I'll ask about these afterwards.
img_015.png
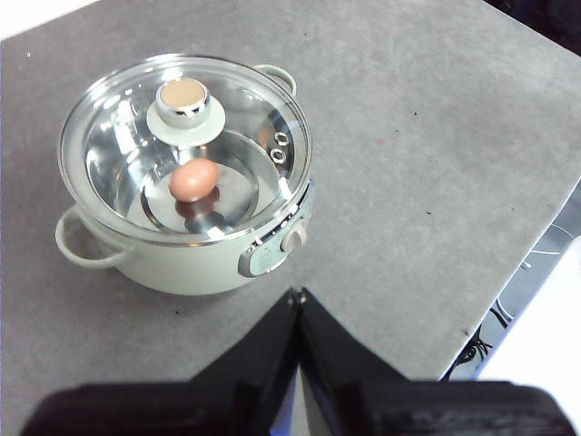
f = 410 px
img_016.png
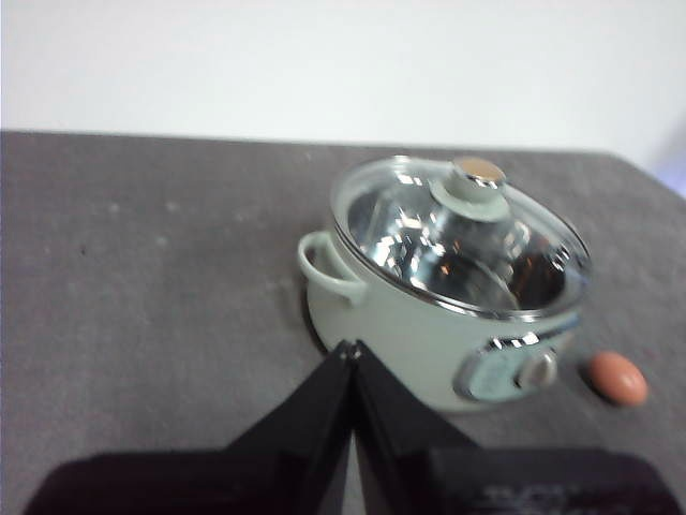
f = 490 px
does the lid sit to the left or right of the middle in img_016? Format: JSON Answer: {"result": "right"}
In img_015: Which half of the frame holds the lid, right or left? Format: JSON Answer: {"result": "left"}
